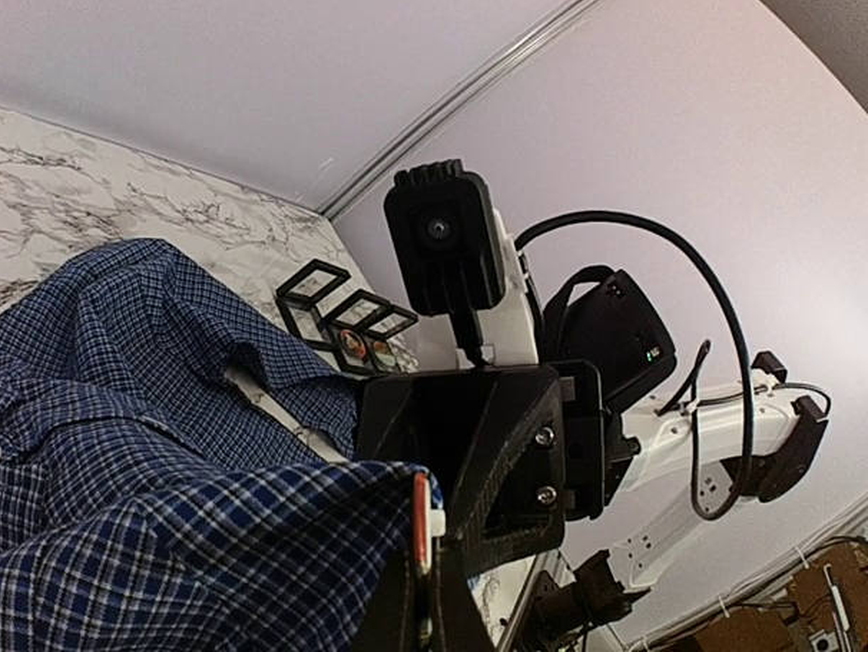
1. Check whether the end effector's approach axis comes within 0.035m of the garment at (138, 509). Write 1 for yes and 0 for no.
0
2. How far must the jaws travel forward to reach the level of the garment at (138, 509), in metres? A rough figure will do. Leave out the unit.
0.02
